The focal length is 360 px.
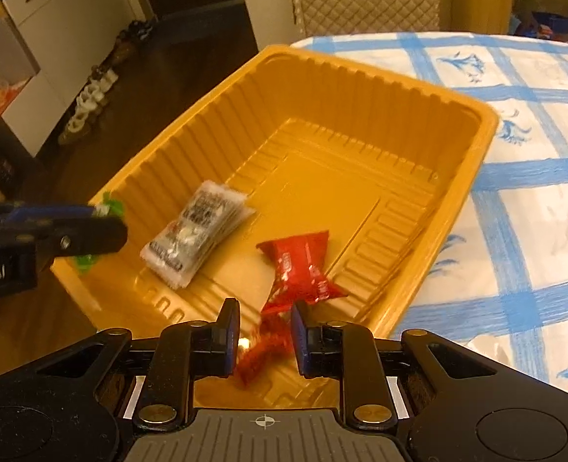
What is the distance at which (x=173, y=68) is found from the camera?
2.02 meters

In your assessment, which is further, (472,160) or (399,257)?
(399,257)

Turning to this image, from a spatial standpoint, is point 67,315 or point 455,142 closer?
point 455,142

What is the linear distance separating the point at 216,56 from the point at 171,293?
6.787 feet

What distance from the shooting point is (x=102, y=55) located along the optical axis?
2094 mm

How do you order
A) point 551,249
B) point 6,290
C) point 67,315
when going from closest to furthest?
point 6,290
point 551,249
point 67,315

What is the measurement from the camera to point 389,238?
0.26 metres

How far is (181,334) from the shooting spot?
0.286 ft

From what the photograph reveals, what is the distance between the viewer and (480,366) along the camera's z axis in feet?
0.23

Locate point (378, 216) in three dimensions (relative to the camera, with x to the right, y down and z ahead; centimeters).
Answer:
(7.1, -1.1, 26.9)

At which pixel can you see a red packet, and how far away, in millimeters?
(297, 268), 218 millimeters

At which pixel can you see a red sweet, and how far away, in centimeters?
[260, 349], 20.7 centimeters

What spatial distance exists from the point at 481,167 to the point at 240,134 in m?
0.21

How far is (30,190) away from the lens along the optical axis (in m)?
1.59

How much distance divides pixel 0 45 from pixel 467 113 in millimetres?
2139

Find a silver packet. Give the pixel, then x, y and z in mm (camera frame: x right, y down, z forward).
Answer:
[197, 234], at (-62, 3, 258)

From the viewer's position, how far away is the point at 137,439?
0.05 metres

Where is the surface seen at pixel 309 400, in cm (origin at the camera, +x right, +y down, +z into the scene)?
(1.6, 10.1, 20.2)

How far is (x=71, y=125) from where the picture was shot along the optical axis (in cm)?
175.4

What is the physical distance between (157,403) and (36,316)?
1494mm
